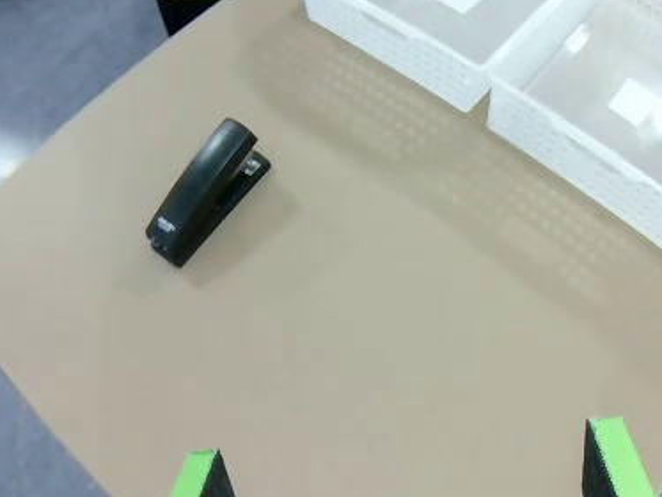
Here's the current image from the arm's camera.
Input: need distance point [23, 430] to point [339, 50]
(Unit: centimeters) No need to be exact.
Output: about 120 centimeters
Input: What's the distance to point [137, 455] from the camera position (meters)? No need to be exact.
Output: about 0.44 meters
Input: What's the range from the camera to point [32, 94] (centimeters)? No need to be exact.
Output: about 179 centimeters
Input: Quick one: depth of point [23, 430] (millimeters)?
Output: about 1343 millimeters
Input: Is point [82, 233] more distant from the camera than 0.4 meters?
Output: yes
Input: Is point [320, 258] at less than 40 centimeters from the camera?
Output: no
